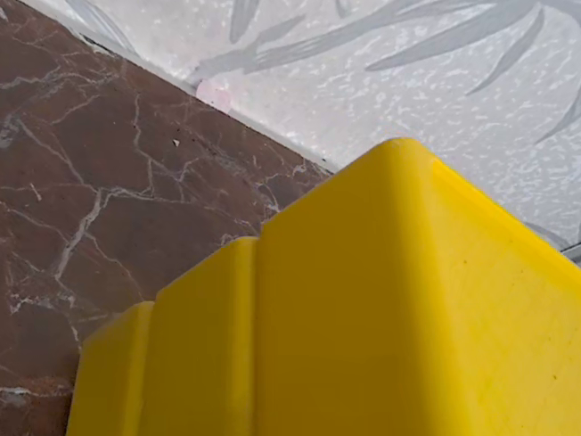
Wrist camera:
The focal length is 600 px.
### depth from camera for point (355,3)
55.1 centimeters

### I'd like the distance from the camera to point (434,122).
69.4 centimeters

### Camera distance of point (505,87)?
67.1 centimeters

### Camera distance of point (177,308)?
27.1 centimeters

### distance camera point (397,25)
58.0 centimeters

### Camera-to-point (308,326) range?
20.6 centimeters

